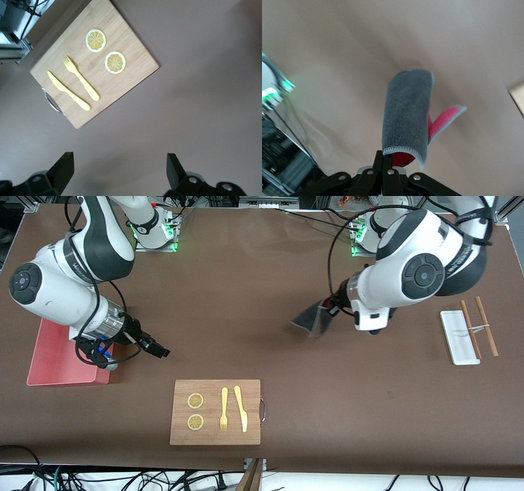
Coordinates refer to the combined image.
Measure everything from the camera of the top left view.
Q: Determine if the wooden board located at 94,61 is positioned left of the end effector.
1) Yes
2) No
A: 1
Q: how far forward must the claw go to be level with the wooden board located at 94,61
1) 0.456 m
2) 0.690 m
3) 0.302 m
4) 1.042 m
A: 3
